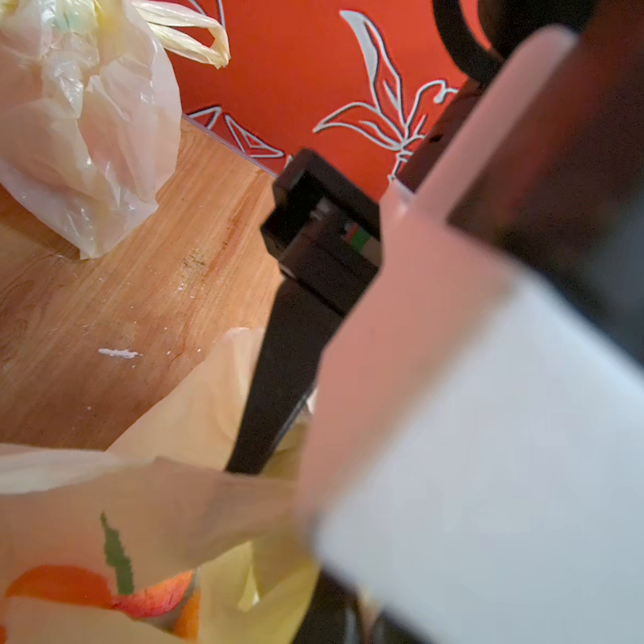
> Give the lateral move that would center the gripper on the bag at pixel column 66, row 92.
left by 0.227 m
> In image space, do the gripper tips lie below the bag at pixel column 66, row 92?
yes
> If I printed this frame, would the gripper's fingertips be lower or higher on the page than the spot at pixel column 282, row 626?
higher
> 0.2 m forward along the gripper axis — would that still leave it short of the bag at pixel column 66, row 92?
yes
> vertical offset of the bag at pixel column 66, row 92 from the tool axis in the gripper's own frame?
up by 0.103 m
